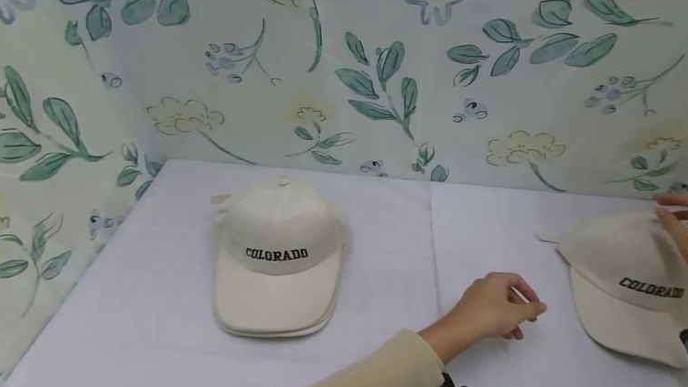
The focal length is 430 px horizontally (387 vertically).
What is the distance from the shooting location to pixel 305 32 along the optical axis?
0.584 metres

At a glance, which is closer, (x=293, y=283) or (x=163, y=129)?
(x=293, y=283)

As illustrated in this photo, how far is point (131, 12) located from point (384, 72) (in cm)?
37.6

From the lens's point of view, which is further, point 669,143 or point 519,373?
point 669,143

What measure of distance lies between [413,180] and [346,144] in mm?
154

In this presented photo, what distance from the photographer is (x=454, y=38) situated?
58.1 cm

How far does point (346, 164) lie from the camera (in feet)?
2.627

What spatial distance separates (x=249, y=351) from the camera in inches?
23.78

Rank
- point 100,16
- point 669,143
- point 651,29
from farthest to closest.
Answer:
point 669,143 > point 100,16 > point 651,29

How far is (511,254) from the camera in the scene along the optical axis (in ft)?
2.321

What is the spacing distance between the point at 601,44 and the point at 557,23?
7.3 centimetres

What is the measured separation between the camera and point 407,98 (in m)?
0.674

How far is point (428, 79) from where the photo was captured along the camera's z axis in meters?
0.640

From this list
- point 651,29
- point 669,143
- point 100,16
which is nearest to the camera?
point 651,29

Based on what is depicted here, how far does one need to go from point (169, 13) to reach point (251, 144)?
0.899 ft

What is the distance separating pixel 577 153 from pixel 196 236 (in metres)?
0.656

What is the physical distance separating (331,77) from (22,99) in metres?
0.387

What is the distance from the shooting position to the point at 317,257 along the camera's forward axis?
60.7cm

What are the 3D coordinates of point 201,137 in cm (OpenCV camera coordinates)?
(-25.7, -11.3, 78.6)

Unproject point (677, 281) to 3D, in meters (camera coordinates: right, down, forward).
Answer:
(0.467, 0.136, 0.597)

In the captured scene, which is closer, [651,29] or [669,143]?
[651,29]

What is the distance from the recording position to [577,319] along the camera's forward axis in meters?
0.621

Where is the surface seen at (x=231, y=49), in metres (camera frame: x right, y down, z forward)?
(-0.166, -0.236, 0.617)
